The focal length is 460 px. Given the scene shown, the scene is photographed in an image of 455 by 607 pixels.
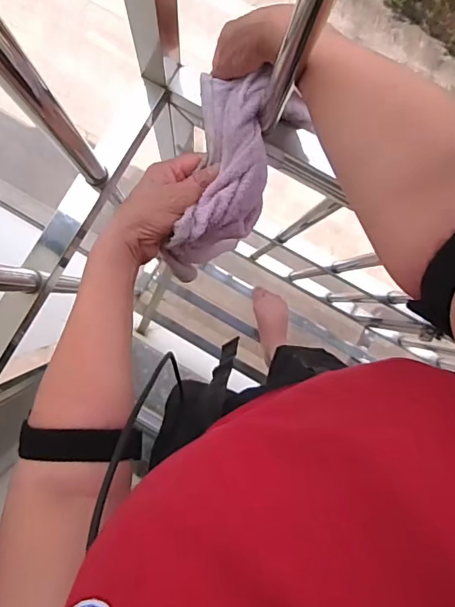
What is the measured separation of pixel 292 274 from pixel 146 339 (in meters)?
0.66

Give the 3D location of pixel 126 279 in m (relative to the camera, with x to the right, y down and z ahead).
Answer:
(-0.088, -0.022, 0.395)

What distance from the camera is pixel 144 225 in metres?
0.39

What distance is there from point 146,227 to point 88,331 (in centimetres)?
10.1

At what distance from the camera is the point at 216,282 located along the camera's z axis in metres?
1.40

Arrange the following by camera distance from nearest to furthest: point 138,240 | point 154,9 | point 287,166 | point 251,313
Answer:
point 154,9 < point 138,240 < point 287,166 < point 251,313

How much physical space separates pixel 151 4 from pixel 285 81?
0.12 meters

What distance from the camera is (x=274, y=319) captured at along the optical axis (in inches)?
50.73

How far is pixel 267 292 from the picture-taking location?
1301 mm

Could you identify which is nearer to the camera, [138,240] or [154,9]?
[154,9]

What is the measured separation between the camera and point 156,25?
325 mm

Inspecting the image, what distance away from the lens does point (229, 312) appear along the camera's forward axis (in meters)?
1.40

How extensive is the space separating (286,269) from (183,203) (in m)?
0.91

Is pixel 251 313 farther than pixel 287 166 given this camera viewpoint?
Yes

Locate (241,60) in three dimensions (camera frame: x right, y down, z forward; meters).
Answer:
(0.013, -0.225, 0.399)

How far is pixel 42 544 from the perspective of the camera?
29.5 cm

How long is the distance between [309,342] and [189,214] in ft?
3.09

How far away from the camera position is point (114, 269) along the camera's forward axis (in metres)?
0.38

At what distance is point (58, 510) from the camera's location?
31.0 centimetres

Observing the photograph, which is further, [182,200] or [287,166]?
[287,166]

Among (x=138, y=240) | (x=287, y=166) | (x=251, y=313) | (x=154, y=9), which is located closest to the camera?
(x=154, y=9)

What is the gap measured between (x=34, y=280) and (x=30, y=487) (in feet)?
0.59

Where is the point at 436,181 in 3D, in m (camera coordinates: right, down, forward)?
(0.102, -0.061, 0.230)
